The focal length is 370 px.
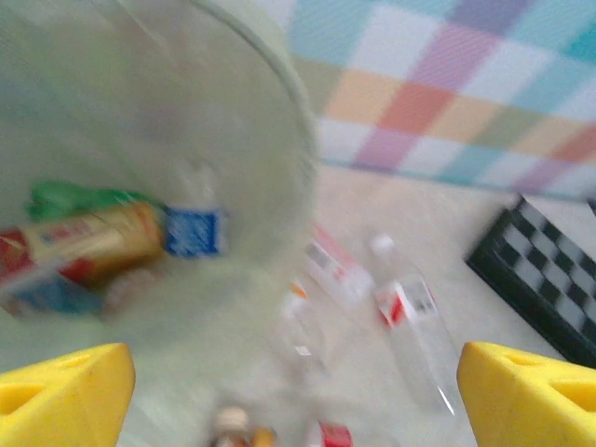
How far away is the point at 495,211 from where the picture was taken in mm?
672

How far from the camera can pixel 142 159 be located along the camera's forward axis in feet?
1.276

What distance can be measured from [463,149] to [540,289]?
0.834 feet

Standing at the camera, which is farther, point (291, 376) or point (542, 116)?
point (542, 116)

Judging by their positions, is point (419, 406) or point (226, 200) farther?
point (419, 406)

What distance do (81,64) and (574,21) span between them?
54.0 cm

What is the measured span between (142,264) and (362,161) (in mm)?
422

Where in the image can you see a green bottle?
(65,197)

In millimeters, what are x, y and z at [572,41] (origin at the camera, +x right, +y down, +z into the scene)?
(353, -232, 458)

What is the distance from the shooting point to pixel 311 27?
1.377ft

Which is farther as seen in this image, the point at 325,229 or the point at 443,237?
the point at 443,237

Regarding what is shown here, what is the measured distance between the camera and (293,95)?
239 mm

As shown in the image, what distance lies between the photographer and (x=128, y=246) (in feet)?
1.060

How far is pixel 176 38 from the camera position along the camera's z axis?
28.2cm

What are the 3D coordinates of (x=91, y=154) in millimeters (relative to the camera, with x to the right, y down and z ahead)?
(-201, -71, 362)

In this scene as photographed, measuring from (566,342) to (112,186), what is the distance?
65.7cm

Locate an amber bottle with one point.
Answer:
(102, 237)

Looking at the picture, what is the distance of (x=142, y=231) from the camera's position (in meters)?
0.332

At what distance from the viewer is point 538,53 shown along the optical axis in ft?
1.542
